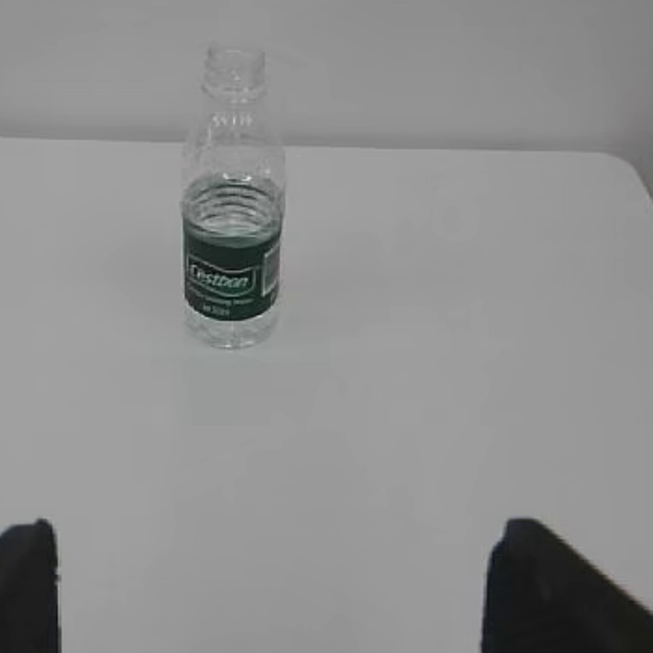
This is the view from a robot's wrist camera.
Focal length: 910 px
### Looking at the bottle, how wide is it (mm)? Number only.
56

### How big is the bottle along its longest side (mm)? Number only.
174

